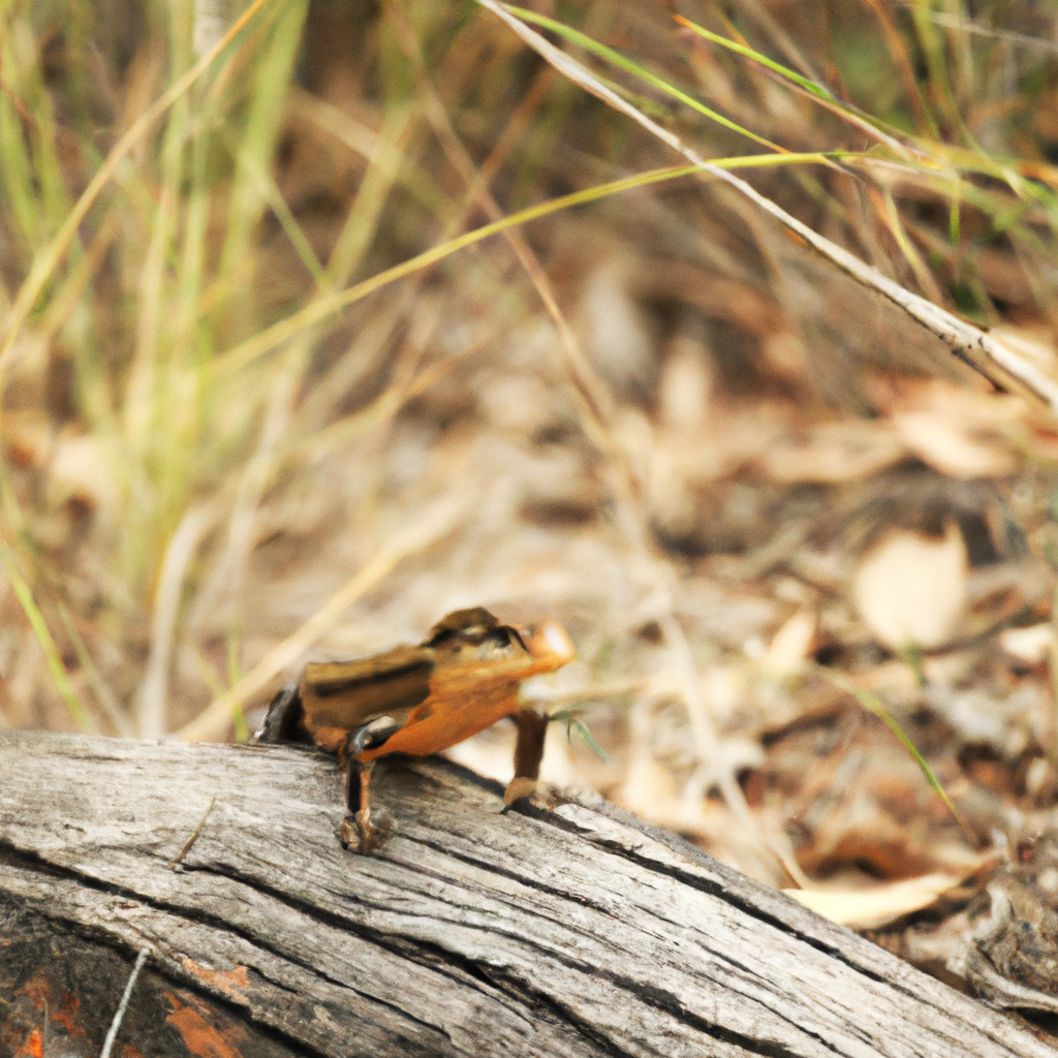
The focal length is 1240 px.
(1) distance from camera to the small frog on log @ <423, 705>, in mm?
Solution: 171
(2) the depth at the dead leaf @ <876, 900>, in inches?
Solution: 8.1
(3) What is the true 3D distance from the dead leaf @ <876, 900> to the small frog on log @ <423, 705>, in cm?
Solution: 8.9
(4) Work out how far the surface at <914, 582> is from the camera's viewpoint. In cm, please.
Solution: 26.9
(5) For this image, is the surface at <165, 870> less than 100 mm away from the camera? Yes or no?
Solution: No
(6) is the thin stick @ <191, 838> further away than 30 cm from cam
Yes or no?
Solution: No
